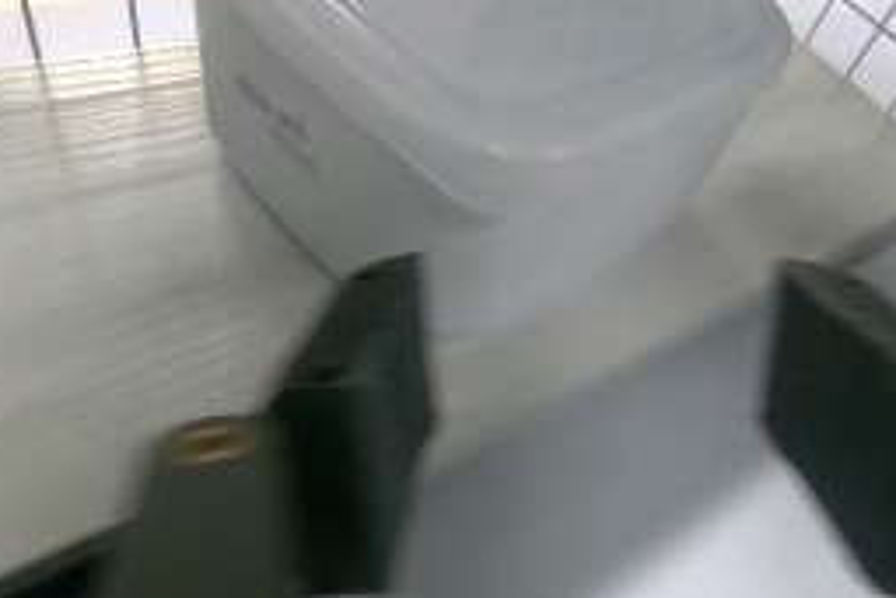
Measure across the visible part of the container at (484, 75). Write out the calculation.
Real size ≈ 13.0 cm
Opposite edges: (211, 124), (736, 124)
Size in pixels = 736 − 211 = 525 px
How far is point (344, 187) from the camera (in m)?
0.163
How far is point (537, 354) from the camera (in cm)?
18.7
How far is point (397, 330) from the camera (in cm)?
9.6
